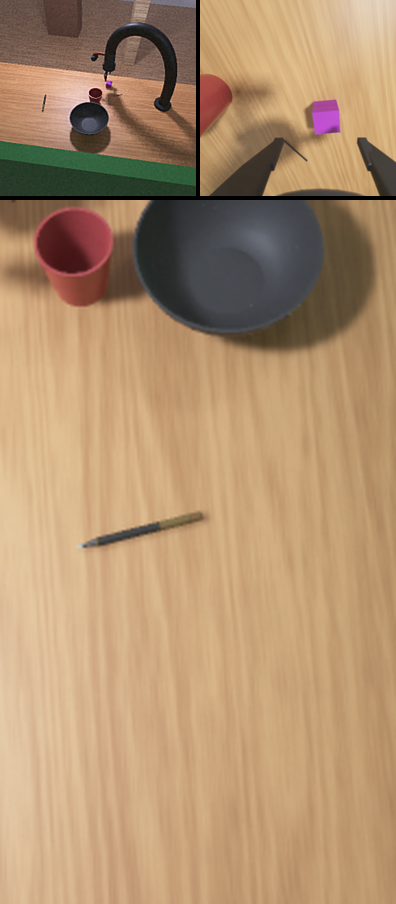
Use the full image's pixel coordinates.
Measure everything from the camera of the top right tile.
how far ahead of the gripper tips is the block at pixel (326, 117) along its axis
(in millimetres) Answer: ~41 millimetres
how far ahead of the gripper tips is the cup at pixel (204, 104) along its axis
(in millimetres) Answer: ~21 millimetres
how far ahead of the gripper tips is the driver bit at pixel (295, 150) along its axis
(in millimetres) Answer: ~72 millimetres
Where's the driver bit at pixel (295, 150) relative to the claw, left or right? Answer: left
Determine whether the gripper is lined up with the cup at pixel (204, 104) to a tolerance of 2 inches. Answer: no
